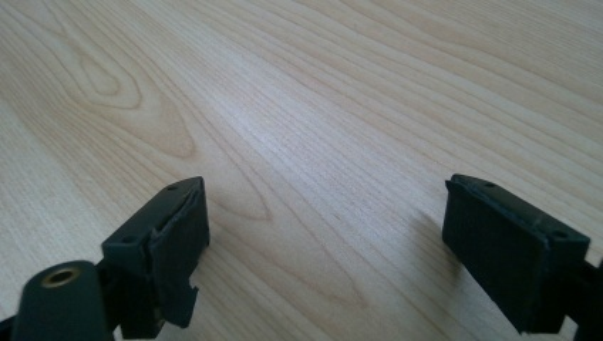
* **depth gap the point at (198, 189) vs the point at (565, 311):** 22mm
* **nearer item, the point at (522, 144) vs the point at (492, 318):** the point at (492, 318)
* **range to the point at (401, 148):** 125mm
* **the point at (562, 61) camera range:** 146mm
* **distance camera to the point at (391, 127):** 129mm
* **est. distance the point at (391, 127) to the point at (401, 148):** 10mm
* **direct distance the point at (522, 144)–the point at (198, 189):** 127mm
